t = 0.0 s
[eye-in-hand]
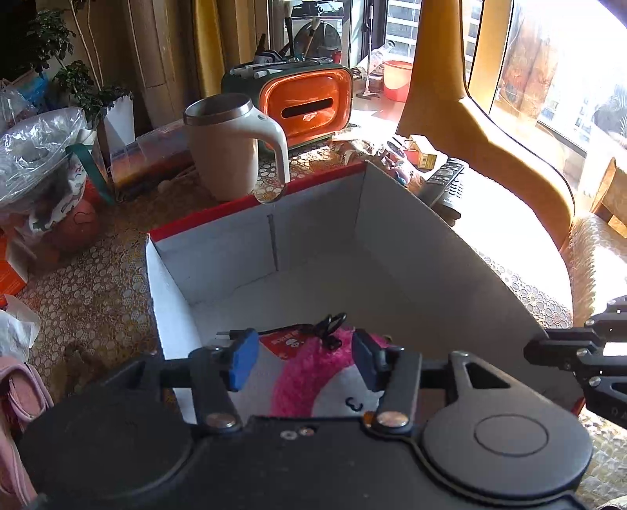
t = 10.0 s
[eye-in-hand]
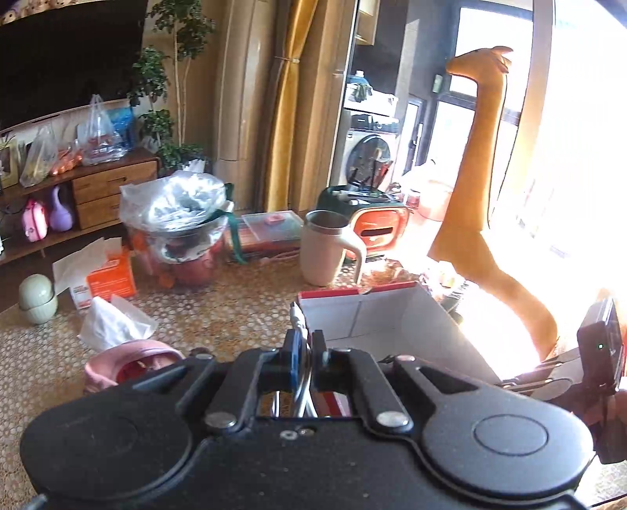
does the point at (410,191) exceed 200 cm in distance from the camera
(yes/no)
Yes
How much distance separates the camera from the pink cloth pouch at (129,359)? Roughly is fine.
30 cm
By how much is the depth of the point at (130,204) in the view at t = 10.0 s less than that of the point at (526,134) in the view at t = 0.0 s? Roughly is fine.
94 cm
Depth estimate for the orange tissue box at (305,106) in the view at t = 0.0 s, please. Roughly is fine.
41 cm
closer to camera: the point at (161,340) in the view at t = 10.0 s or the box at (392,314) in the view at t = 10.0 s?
The point at (161,340) in the view at t = 10.0 s
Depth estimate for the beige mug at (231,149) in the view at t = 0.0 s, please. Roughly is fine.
32 cm
